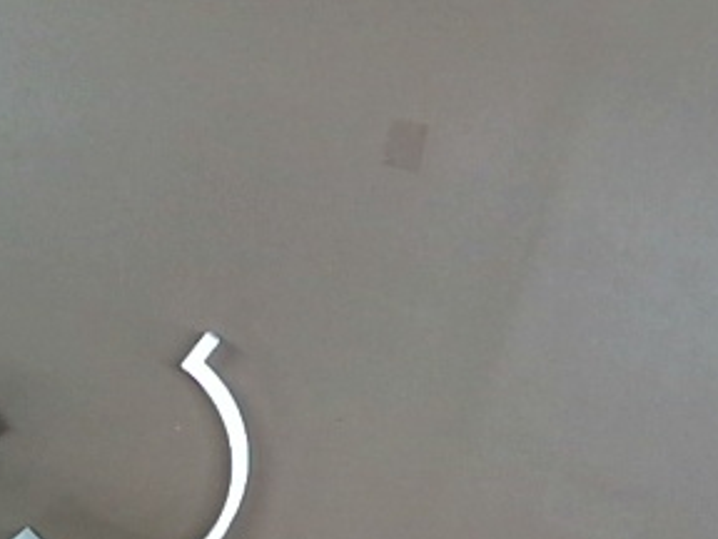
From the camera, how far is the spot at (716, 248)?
~0.604 m
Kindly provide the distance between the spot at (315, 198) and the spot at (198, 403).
~0.145 m
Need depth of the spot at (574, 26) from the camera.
~0.605 m
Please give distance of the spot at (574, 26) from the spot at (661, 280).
~0.166 m
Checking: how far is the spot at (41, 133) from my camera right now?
~0.599 m
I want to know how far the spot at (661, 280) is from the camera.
~0.603 m
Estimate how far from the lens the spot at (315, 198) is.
~0.600 m
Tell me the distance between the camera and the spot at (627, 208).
~0.603 m
